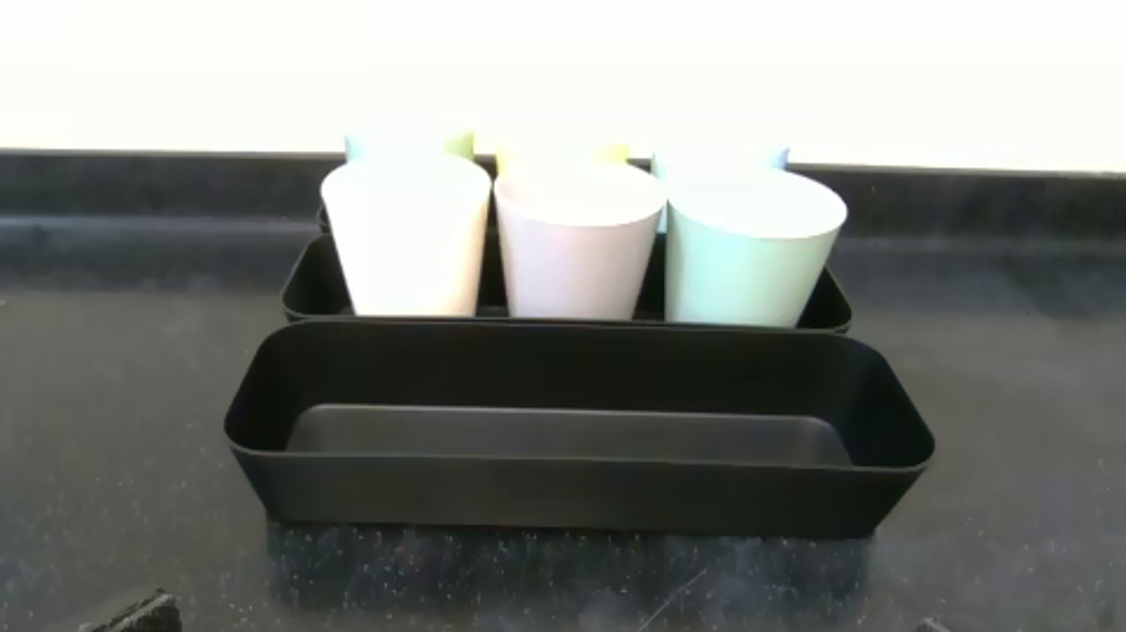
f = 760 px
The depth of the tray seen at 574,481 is 26cm.
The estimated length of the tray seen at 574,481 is 26cm.
